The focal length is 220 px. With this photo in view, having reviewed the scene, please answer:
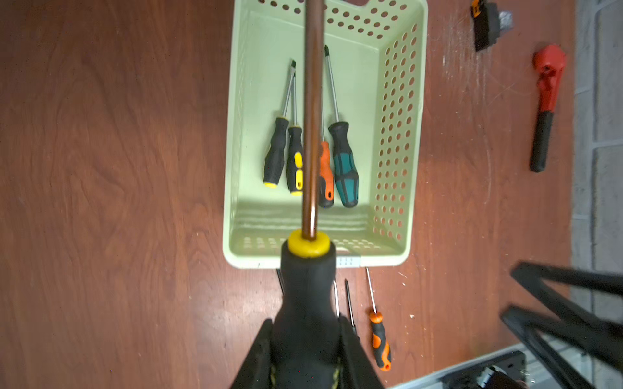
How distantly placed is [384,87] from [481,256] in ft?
1.148

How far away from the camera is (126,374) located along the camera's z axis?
0.259 metres

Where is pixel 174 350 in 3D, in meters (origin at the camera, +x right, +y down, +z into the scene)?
(-0.168, 0.180, 0.273)

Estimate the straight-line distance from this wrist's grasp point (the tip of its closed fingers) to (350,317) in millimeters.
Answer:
280

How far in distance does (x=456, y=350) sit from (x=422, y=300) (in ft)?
0.434

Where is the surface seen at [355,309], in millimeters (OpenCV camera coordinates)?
(74, 164, 341)

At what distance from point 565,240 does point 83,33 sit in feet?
2.948

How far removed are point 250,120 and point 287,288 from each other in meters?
0.251

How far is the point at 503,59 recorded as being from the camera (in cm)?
41.0

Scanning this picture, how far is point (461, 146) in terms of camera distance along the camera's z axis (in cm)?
39.0

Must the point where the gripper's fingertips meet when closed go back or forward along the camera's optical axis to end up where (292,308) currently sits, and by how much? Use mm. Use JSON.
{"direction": "back", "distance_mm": 19}

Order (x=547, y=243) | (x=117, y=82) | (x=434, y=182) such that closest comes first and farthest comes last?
(x=117, y=82)
(x=434, y=182)
(x=547, y=243)

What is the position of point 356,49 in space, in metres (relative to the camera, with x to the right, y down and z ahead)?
(0.072, -0.206, 0.323)

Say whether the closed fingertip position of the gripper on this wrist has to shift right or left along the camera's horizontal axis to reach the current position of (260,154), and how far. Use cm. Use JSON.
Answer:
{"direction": "left", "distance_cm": 6.3}

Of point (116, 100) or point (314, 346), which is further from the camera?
point (116, 100)

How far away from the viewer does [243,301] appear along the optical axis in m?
0.293

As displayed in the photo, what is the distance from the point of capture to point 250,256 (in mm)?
209

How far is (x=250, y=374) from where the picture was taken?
0.207ft

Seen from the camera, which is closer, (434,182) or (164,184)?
(164,184)

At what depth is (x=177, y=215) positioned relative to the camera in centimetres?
26.7

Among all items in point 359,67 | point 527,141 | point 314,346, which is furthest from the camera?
point 527,141

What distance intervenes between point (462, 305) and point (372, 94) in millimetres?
393

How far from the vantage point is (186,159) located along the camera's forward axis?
0.877 feet

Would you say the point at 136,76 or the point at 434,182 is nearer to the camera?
the point at 136,76

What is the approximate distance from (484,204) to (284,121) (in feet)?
1.316

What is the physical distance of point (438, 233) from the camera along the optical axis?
0.383 m

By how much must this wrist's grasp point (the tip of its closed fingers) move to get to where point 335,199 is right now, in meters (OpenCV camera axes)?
(0.040, -0.047, 0.226)
